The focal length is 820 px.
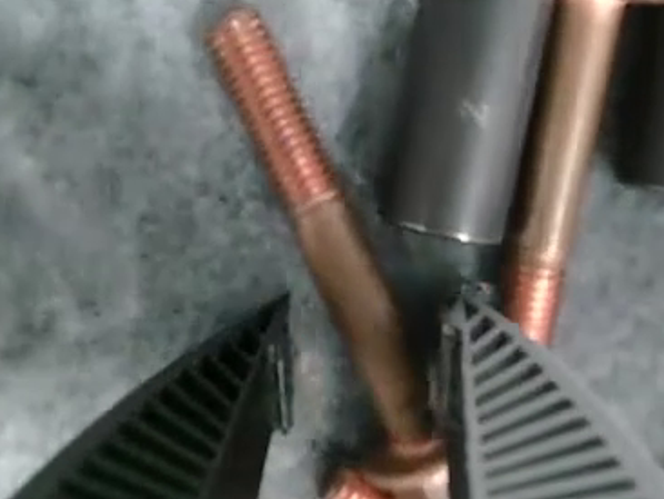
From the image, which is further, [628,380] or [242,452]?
[628,380]

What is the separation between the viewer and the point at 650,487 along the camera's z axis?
0.087m

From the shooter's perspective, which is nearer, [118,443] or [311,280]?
[118,443]

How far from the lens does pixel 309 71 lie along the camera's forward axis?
116 millimetres

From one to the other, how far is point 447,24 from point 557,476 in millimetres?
57

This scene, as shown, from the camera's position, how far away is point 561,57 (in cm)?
11.2

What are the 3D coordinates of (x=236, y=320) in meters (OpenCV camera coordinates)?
(-0.014, 0.010, 0.121)

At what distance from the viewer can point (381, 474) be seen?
0.407 ft

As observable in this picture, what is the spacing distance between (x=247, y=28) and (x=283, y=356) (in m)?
0.046

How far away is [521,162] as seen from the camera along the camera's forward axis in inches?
4.63

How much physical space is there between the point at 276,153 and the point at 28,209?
0.036m

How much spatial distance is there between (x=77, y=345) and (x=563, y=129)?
0.076m

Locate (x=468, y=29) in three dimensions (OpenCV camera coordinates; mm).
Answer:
(18, -29, 106)

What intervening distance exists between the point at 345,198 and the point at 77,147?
0.038 m

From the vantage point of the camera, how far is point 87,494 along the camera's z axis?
0.092 meters

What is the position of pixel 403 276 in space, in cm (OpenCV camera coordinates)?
(1.1, 0.4, 12.4)

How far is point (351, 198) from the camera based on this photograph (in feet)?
0.396

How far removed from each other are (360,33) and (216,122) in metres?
0.024

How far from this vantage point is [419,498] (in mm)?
124

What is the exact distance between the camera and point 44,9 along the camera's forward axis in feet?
0.357
